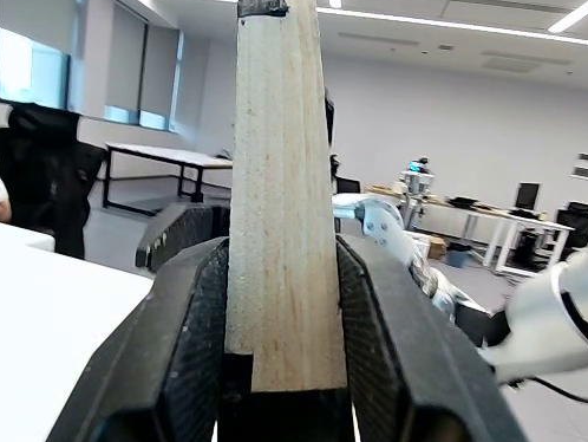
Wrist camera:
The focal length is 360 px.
- leg position in the image: (285, 189)
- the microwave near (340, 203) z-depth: Not in view.
- distance camera to point (309, 285): 8.5cm.
- point (503, 317) depth estimate: 31.1cm.
